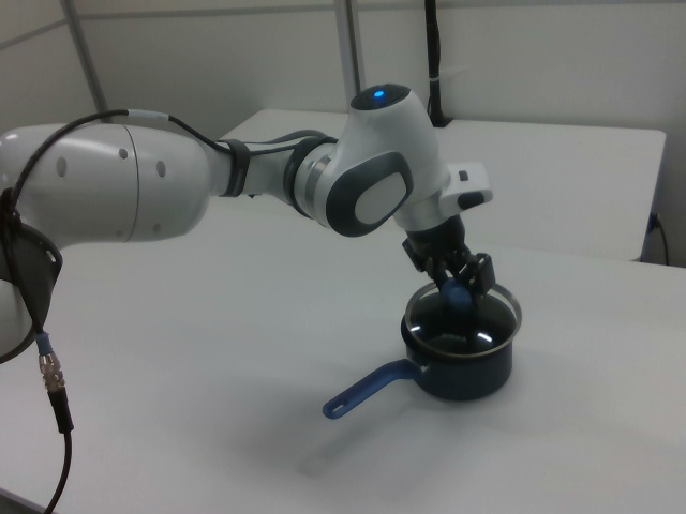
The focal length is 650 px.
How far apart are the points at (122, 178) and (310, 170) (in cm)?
23.7
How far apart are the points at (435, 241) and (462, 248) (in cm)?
4.6
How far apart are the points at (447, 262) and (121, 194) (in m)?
0.458
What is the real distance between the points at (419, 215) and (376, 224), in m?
0.079
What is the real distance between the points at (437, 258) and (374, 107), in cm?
26.5
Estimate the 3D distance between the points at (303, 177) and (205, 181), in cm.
15.5
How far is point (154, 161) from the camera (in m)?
0.577
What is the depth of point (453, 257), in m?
0.863
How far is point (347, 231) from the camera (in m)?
0.737
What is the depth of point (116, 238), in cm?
59.4
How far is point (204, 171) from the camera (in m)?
0.620
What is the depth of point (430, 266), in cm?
91.4
